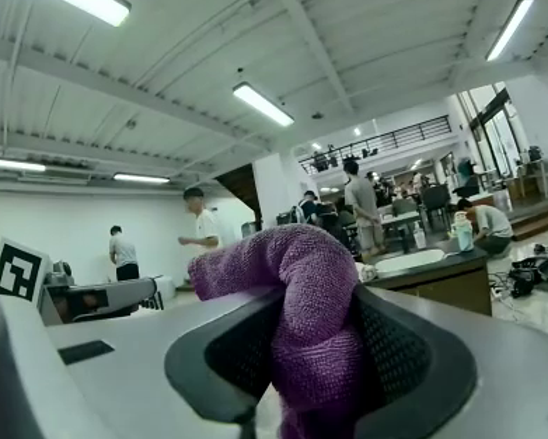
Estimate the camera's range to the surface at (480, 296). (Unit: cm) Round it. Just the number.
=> 76
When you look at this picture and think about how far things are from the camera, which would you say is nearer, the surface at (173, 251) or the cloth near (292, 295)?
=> cloth near (292, 295)
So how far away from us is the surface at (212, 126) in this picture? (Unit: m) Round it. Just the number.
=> 2.96
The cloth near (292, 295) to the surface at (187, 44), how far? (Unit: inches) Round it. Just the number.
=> 88
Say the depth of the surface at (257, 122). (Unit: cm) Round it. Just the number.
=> 335
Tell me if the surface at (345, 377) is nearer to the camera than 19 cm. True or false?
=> true
